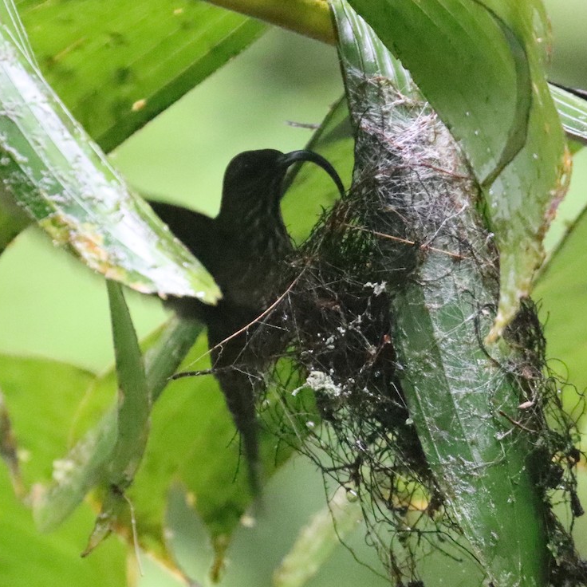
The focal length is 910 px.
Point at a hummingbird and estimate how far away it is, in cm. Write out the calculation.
Position in the image: (242, 275)
Endpoints: (248, 151), (254, 493)
Size in the image = sqrt((254 - 248)**2 + (493 - 151)**2) = 342 px
Physical size ~ 10.5 cm
Depth = focal length * physical size / size in the image = 910 * 10.5 / 342 = 27.9 cm
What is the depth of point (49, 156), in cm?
17.0
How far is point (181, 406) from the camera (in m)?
0.35
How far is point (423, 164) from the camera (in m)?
0.23
